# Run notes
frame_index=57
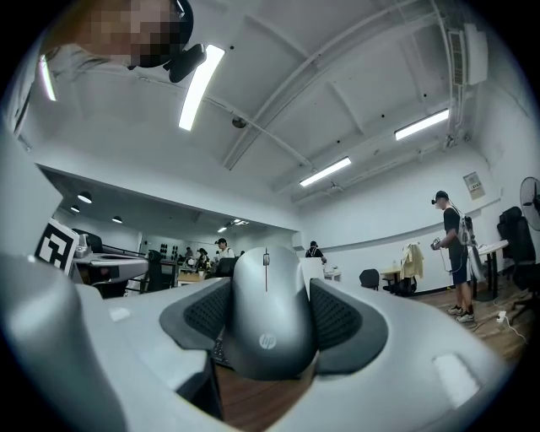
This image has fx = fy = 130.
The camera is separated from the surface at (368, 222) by 3.0 meters.
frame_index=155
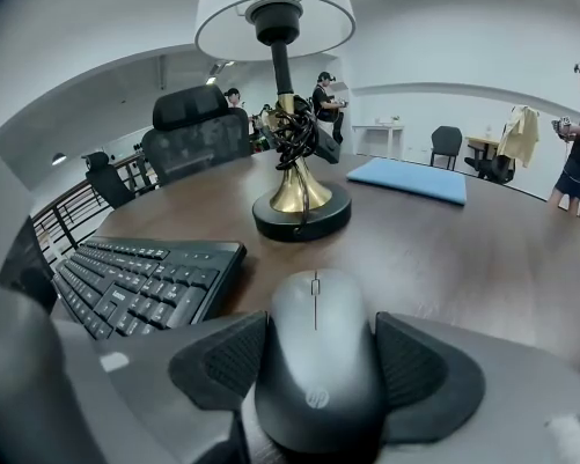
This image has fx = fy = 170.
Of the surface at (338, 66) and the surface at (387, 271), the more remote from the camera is the surface at (338, 66).
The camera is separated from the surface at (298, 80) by 3.7 meters.
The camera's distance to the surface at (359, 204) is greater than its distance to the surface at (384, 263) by 0.1 meters.
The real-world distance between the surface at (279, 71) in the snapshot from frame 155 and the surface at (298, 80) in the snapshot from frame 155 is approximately 5.3 meters.
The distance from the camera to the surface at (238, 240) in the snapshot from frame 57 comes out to 6.6 meters.
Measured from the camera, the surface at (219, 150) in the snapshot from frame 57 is 2.8 meters away.
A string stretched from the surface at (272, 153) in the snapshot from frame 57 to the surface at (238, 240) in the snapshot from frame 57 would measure 4.9 meters.
